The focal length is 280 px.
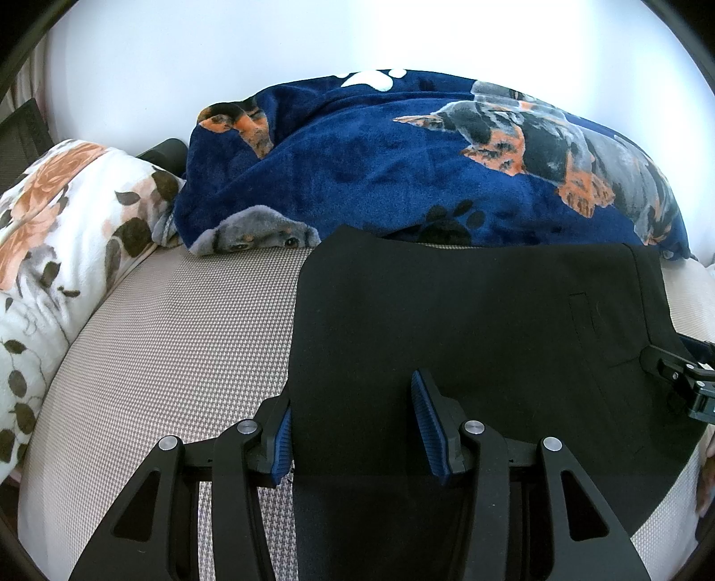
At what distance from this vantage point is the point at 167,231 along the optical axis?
25.1cm

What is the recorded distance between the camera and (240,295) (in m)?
0.203

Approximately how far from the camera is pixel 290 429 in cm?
9.5

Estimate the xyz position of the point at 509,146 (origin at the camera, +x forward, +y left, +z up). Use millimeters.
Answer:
(190, -134, 139)

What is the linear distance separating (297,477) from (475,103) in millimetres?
342

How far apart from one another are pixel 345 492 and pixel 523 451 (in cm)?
6.7

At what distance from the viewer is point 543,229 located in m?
0.214

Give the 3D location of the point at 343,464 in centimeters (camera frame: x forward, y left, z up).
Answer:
(9.5, 0.6, -6.3)

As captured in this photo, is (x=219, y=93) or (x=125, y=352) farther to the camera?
(x=219, y=93)

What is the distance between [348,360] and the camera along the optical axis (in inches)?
4.78

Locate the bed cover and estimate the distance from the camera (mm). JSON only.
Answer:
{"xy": [178, 340], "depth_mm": 171}

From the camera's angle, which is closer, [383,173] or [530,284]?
[530,284]

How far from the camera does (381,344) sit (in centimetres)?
13.0

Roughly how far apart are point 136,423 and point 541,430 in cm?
23.2

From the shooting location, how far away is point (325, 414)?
104 mm

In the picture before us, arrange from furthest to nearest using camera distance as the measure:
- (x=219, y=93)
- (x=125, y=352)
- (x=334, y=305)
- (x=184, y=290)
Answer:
(x=219, y=93) → (x=184, y=290) → (x=125, y=352) → (x=334, y=305)

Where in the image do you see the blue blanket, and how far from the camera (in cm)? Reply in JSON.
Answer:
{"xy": [380, 179], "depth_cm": 20.1}

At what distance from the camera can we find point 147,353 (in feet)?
0.527

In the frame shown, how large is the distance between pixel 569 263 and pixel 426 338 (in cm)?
12.3
